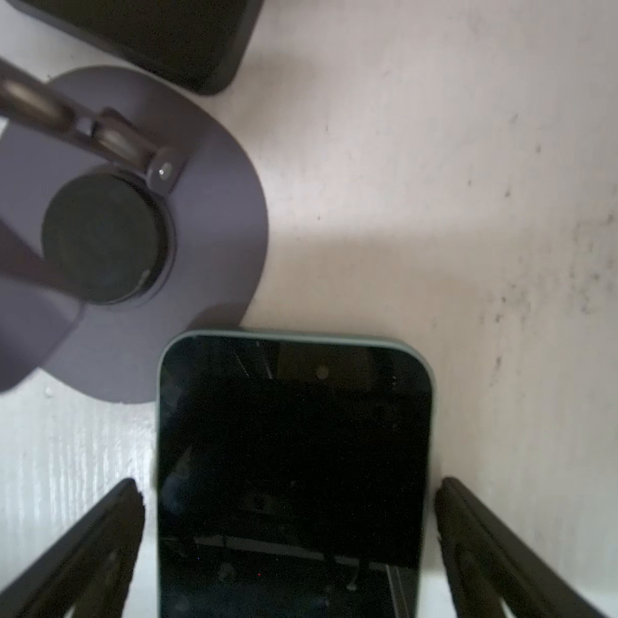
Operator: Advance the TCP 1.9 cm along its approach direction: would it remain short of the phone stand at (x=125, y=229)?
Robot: yes
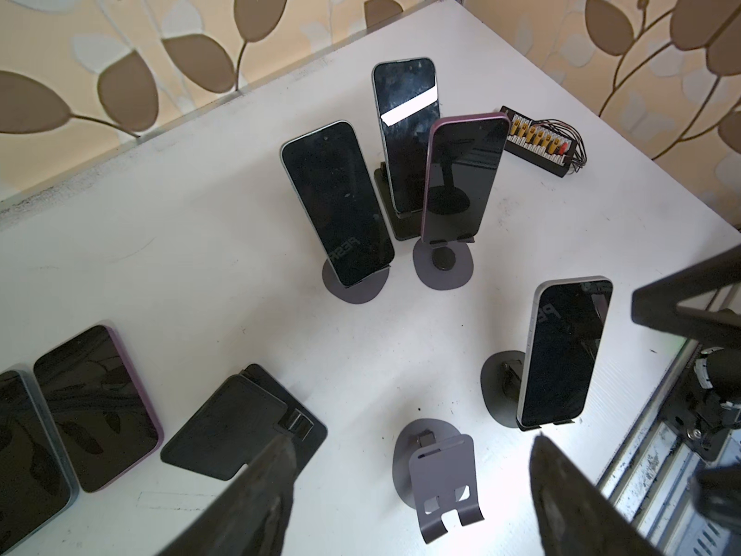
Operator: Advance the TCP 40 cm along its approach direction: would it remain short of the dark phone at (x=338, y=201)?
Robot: no
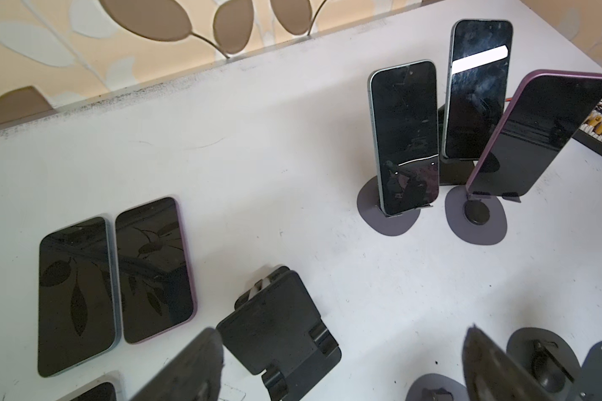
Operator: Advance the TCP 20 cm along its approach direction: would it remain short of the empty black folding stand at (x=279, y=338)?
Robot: no
